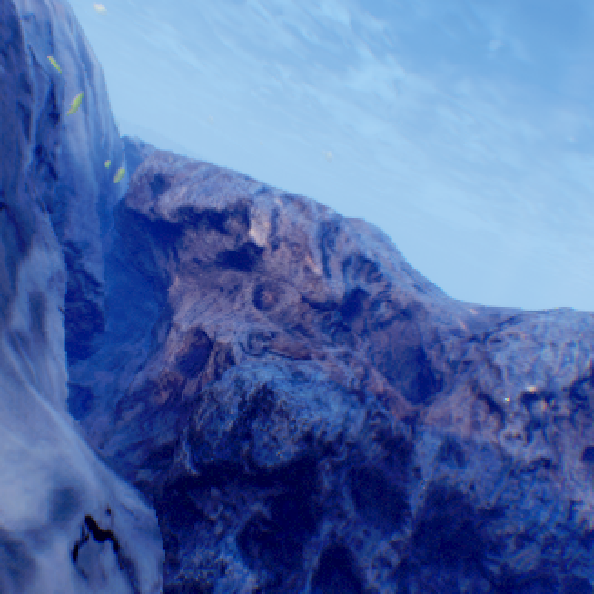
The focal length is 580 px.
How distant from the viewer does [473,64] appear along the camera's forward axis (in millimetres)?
24394

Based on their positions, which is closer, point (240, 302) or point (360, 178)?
point (240, 302)

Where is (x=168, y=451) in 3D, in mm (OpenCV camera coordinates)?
(-922, 1082, 3989)

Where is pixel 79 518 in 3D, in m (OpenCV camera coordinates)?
(-0.84, 0.84, 2.11)

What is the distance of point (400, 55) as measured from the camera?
26300 mm

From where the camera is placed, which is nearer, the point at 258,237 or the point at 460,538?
the point at 460,538

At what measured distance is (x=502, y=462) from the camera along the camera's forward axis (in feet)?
15.0

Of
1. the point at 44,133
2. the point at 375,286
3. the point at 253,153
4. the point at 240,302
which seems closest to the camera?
the point at 44,133

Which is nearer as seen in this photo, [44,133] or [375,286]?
[44,133]

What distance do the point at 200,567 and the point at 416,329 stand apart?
3.45 m

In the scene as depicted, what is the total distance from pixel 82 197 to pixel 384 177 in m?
50.8

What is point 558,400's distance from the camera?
5049mm

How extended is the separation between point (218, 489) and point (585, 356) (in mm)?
3257

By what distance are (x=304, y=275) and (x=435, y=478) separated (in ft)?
6.76

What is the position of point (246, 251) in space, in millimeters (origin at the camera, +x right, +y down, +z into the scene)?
(-504, -424, 5390)

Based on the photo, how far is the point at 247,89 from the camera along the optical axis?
43.9 m

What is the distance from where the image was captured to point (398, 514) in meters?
4.26

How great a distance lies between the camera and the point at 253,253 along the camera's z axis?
17.7ft

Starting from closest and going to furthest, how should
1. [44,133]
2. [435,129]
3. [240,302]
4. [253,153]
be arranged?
[44,133] → [240,302] → [435,129] → [253,153]

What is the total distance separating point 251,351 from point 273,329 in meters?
0.53

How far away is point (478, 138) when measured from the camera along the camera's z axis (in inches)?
1308

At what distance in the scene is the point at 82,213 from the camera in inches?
236

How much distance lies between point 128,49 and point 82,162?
4742 cm
